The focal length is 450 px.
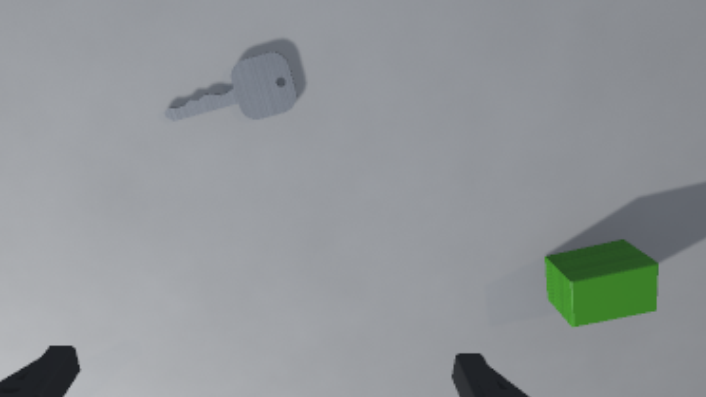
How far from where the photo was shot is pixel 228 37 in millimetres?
191

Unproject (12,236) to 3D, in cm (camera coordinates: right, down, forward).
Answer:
(-17.7, 2.0, 21.1)

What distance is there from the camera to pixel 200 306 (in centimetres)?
23.7

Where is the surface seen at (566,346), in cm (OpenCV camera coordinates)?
(11.6, 8.4, 27.0)

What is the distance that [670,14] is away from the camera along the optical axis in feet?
0.689

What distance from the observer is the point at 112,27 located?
18.4cm

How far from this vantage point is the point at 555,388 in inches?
11.05

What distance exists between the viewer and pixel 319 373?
0.261 m

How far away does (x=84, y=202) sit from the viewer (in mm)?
209

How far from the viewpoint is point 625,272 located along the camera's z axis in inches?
8.80

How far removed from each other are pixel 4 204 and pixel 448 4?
0.227 meters
